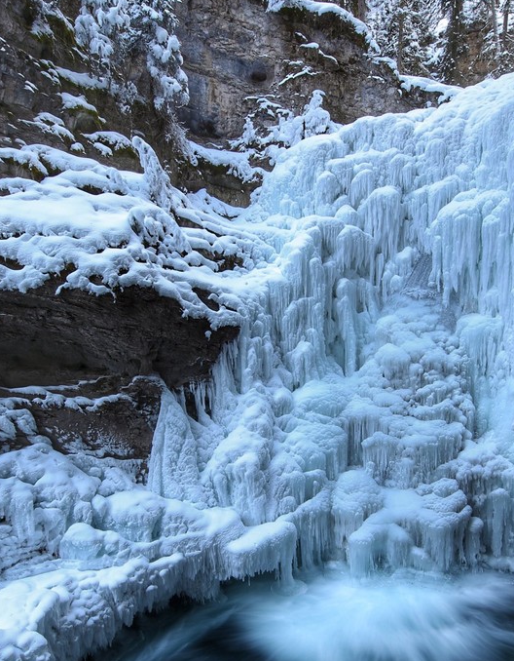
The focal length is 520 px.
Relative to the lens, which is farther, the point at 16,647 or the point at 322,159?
the point at 322,159

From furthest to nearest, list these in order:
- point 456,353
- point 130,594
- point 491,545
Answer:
point 456,353 → point 491,545 → point 130,594

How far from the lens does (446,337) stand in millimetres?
8554

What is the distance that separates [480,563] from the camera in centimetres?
696

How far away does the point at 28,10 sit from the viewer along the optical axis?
932 centimetres

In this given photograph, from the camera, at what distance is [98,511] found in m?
6.51

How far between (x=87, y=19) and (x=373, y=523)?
943cm

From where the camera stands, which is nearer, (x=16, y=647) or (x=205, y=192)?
(x=16, y=647)

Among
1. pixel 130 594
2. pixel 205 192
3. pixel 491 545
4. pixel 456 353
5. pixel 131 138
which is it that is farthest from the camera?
pixel 205 192

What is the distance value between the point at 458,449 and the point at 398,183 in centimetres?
513

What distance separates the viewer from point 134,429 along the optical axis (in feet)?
24.2

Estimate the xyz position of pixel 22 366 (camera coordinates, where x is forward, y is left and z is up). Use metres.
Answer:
(7.08, 2.95, -0.52)

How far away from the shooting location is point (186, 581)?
6.37 m

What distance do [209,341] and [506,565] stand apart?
18.1 ft

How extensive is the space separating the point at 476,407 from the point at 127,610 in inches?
233

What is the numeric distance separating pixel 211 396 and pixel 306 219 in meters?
3.75

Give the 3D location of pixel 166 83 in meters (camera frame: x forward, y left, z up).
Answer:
(10.81, 1.56, 4.44)

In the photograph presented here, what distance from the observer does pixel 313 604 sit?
643 cm

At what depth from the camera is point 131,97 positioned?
34.5 ft

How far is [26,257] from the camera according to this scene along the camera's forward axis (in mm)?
6901

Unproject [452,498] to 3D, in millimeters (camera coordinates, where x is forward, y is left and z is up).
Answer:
(6939, -2832, -2428)

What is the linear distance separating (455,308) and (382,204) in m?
2.35
